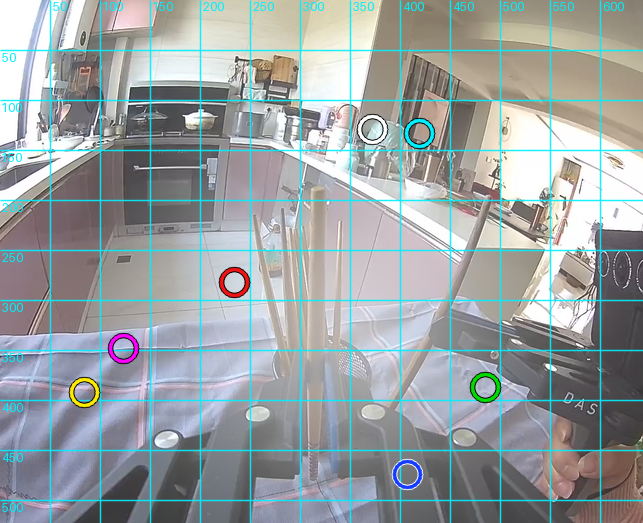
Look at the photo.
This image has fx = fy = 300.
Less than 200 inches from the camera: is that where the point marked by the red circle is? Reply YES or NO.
YES
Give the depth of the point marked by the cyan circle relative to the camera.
133.4 inches
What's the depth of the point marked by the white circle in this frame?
66.0 inches
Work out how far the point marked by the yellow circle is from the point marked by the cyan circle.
154.8 inches
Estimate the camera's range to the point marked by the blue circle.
2.1 inches
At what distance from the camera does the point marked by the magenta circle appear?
11.6 inches
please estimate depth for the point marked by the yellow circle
8.8 inches
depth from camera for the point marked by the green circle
14.6 inches
